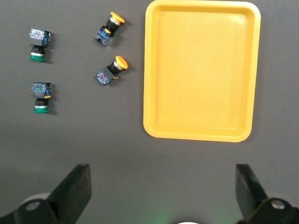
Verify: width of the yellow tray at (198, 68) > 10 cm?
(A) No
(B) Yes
B
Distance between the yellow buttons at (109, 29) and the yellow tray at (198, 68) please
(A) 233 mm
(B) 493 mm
A
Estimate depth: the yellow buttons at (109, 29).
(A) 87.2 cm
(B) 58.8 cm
B
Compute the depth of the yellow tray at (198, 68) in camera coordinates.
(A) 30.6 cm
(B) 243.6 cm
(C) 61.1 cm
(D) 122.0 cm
C
